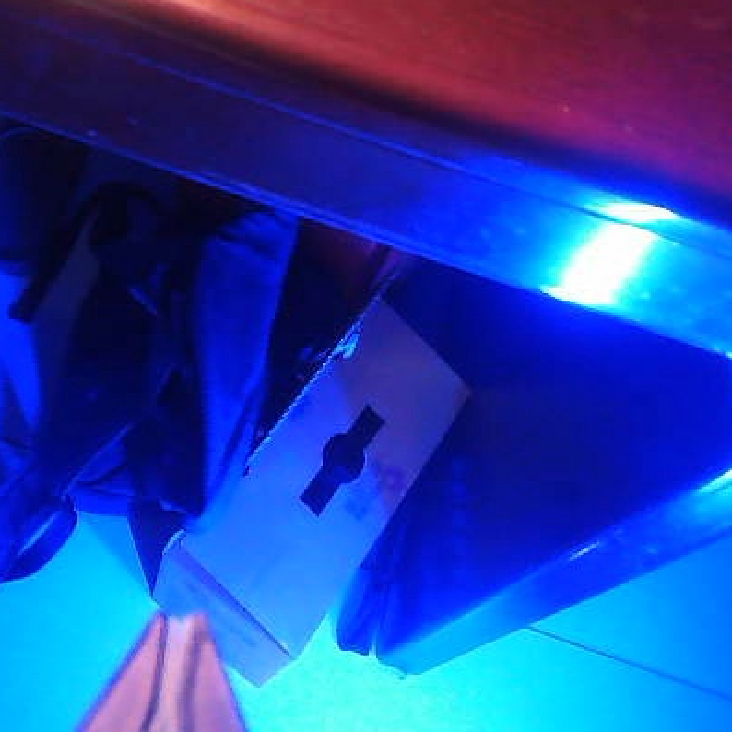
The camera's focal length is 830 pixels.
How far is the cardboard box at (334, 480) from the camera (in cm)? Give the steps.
Real span ≈ 33.9 cm
Edge pixels: (212, 625), (438, 357)
Span in the image = √((438 − 212)² + (625 − 357)²) = 351 px
Distance = focal length × real span / span in the image = 830 × 33.9 / 351 = 80.2 cm
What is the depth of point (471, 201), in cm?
24.2
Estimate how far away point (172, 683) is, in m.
0.099
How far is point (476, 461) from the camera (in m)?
0.736
